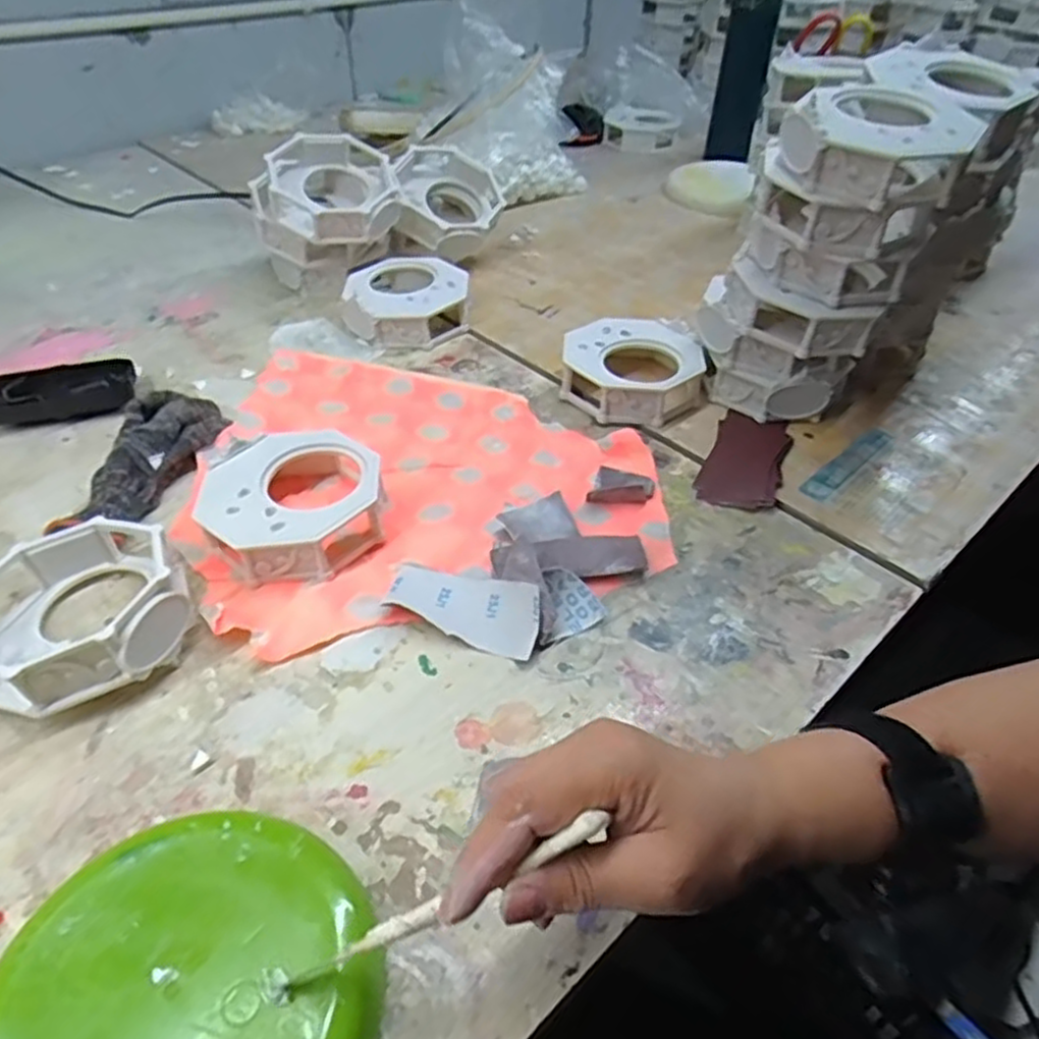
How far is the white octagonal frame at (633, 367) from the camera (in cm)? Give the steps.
Opposite edges: (562, 372), (706, 372)
Real span: about 12.1 cm
Span in the image = 706 - 562 = 144 px
Focal length: about 750 px
Distance from the camera = focal length * real span / span in the image = 750 * 12.1 / 144 = 63.0 cm
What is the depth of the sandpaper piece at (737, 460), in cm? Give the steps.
Opposite edges: (750, 418), (725, 507)
Real span: about 7.1 cm
Span in the image = sqrt((750 - 725)^2 + (507 - 418)^2) = 92 px
Distance from the camera = focal length * real span / span in the image = 750 * 7.1 / 92 = 57.9 cm
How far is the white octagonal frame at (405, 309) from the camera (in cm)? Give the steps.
Opposite edges: (341, 303), (468, 303)
Real span: about 12.2 cm
Span in the image = 468 - 341 = 127 px
Distance from the camera = focal length * real span / span in the image = 750 * 12.2 / 127 = 72.0 cm
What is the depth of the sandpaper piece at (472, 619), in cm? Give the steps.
Opposite edges: (386, 594), (539, 632)
Real span: about 9.5 cm
Span in the image = sqrt((539 - 386)^2 + (632 - 594)^2) = 158 px
Distance from the camera = focal length * real span / span in the image = 750 * 9.5 / 158 = 45.1 cm
